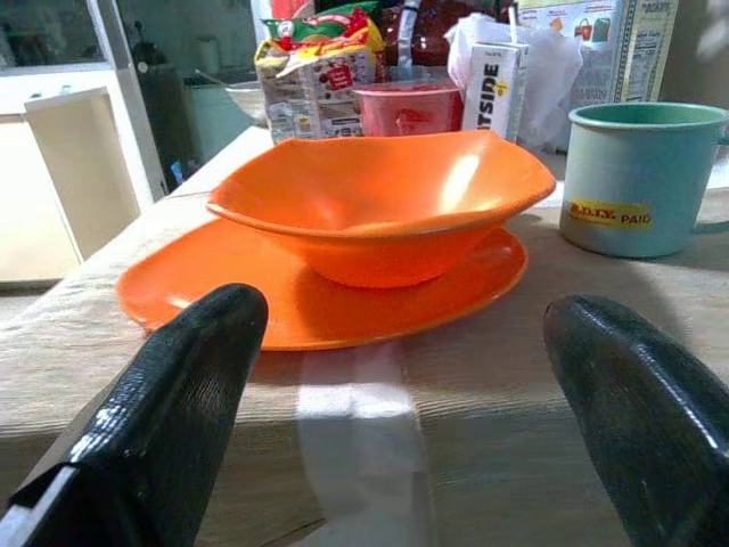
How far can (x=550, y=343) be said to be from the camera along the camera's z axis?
9.8 centimetres

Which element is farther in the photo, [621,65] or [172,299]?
[621,65]

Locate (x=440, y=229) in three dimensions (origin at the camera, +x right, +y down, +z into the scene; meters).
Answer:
(0.030, -0.017, 0.185)

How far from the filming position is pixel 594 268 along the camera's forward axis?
0.267 metres

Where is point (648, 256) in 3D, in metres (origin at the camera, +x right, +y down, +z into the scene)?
(0.168, -0.009, 0.273)

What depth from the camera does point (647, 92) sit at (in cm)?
45.4

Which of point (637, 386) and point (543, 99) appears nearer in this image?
point (637, 386)

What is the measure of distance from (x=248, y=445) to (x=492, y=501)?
11.1 cm

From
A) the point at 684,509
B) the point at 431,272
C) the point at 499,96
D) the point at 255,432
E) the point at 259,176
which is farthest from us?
the point at 499,96

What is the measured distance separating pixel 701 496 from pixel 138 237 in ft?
1.244

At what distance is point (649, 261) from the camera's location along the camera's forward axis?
27.0 cm

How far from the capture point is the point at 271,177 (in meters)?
0.308

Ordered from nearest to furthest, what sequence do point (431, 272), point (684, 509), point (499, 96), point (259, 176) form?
point (684, 509)
point (431, 272)
point (259, 176)
point (499, 96)

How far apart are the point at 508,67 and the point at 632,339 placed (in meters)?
0.377

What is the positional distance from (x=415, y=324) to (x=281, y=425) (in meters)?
0.071

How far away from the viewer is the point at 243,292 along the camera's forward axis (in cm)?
9.4

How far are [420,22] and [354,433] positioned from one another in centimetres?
47.8

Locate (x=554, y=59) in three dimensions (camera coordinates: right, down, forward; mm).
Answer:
(173, -195, 421)

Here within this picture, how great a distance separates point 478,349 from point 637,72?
384 mm

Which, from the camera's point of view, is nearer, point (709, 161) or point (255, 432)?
point (255, 432)

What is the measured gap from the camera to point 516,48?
15.18 inches

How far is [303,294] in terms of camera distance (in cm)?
25.4

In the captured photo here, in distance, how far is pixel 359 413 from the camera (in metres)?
0.182
